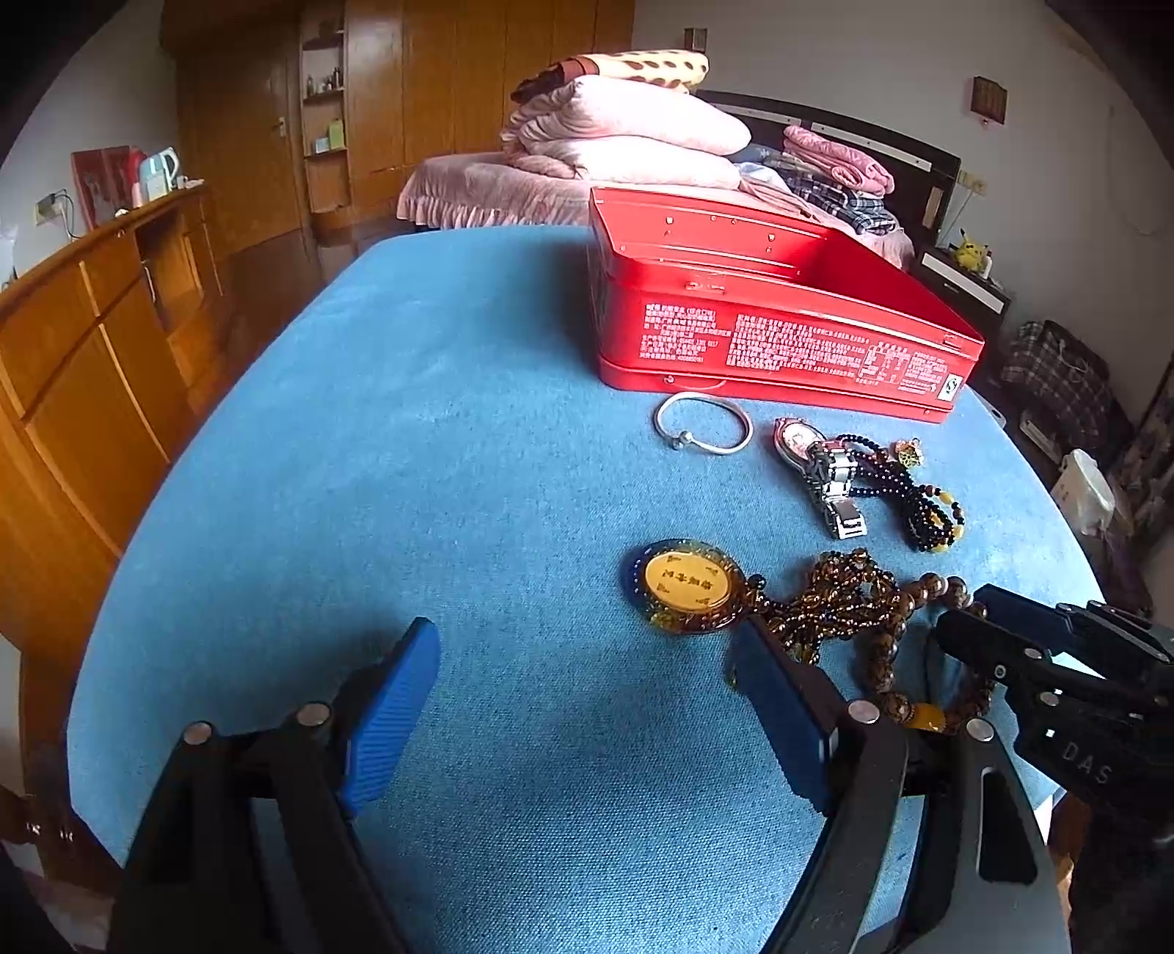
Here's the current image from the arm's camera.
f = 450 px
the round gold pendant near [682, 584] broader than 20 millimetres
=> Yes
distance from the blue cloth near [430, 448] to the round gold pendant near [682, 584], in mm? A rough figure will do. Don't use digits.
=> One hundred nineteen millimetres
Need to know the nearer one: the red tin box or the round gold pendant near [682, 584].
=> The round gold pendant
